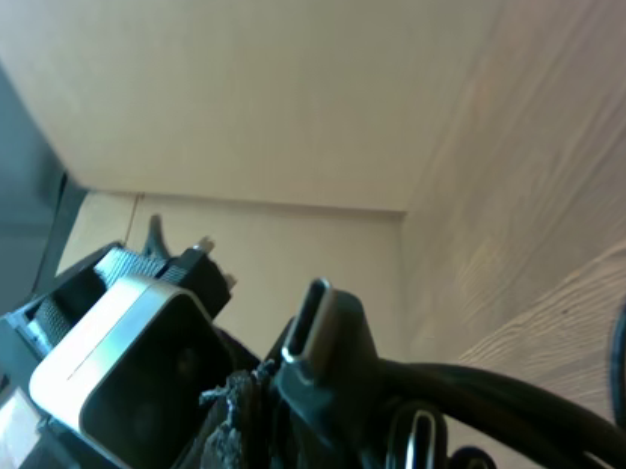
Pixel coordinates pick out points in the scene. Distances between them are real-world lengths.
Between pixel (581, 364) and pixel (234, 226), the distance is 82.8cm.
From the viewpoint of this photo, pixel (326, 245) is 114.5cm away.
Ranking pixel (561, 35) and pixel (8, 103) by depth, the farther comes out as pixel (8, 103).
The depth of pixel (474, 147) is 71.9cm.
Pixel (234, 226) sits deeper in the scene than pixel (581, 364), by 70.1cm.
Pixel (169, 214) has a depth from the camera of 115.0cm.
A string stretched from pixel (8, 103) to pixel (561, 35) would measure 364.1cm.
